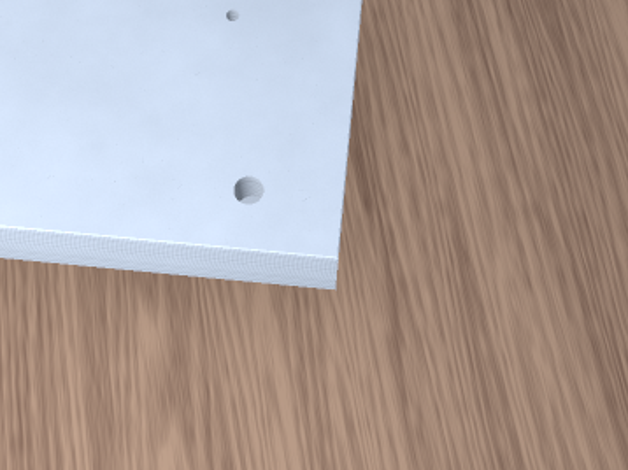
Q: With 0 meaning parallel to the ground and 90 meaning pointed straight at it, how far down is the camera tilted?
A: 71 deg
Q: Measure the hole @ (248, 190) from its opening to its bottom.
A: 2.3 centimeters
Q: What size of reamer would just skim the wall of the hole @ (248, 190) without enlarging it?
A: 1.3 centimeters
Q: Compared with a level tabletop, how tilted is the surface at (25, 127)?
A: 0 deg
